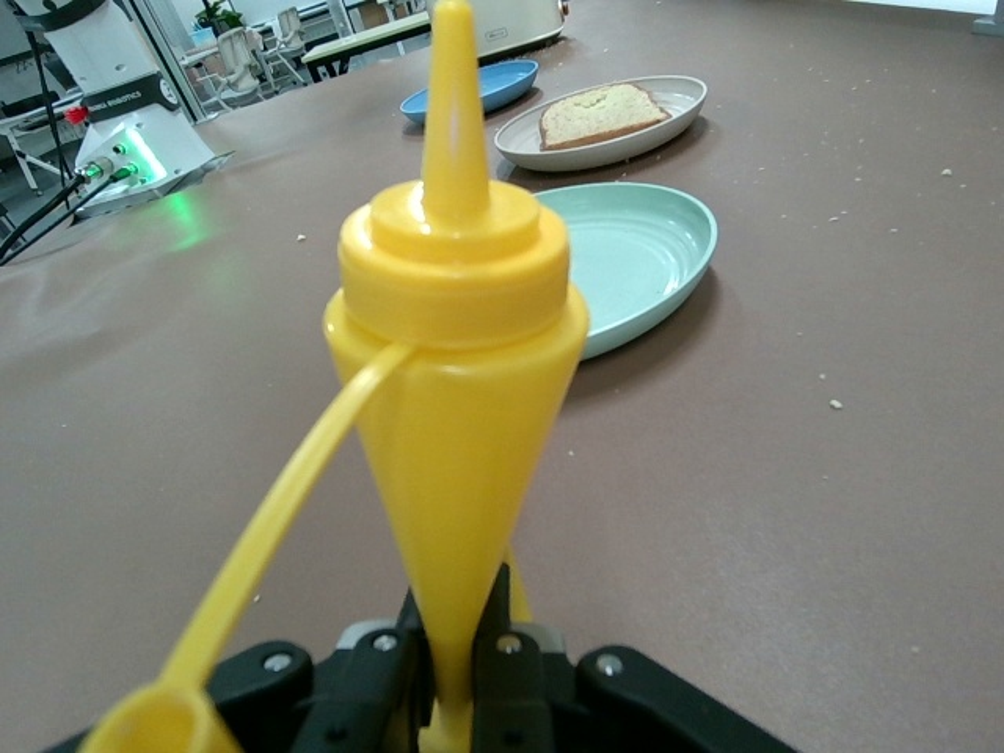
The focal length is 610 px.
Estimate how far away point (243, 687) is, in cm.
10.3
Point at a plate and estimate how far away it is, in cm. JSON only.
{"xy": [521, 152], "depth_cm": 52.7}
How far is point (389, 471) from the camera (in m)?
0.095
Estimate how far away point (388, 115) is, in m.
0.953
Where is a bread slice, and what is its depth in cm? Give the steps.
Location: (612, 110)
Edges: (540, 131), (653, 99)
Size in the image = √((653 − 540)² + (131 − 99)²) = 117 px
Physical size ≈ 10.9 cm
Distance from the camera = focal length × physical size / size in the image = 610 × 10.9 / 117 = 56.8 cm
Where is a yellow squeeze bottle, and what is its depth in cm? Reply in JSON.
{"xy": [455, 259], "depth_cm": 7.9}
